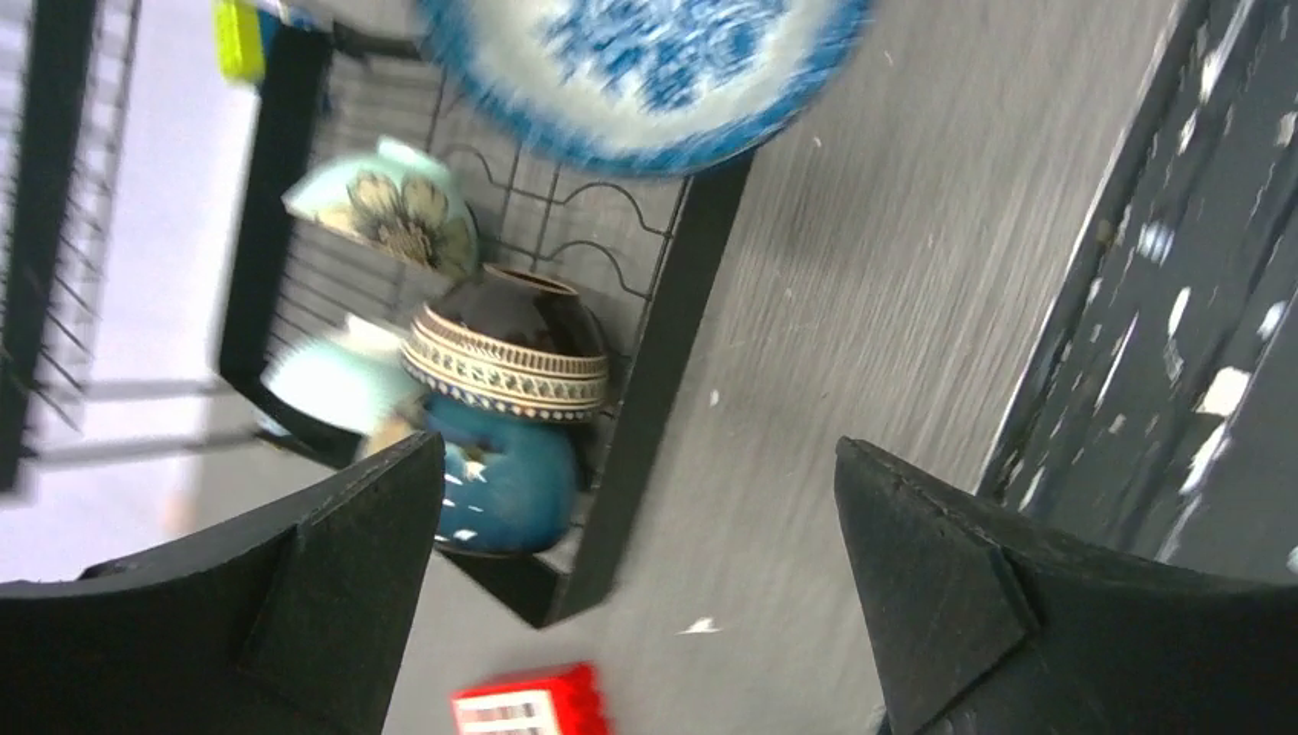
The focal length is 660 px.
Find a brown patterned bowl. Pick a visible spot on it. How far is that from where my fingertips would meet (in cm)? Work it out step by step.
Where the fingertips would meet: at (637, 451), depth ≈ 14.9 cm
Brown patterned bowl: at (502, 351), depth ≈ 31.2 cm
Forward = object depth - fingertip depth = 31.2 - 14.9 = 16.3 cm
Right of the fingertips ≈ -6.6 cm
Down from the fingertips ≈ -2.8 cm
Distance = √(forward² + right² + down²) = √(16.3² + (-6.6)² + (-2.8)²) = 17.8 cm
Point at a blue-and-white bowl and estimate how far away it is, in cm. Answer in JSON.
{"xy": [642, 88], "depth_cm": 19.4}
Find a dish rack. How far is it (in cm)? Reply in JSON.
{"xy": [619, 236], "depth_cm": 39.4}
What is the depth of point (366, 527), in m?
0.107
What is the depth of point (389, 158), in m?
0.384
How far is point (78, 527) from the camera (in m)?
0.664
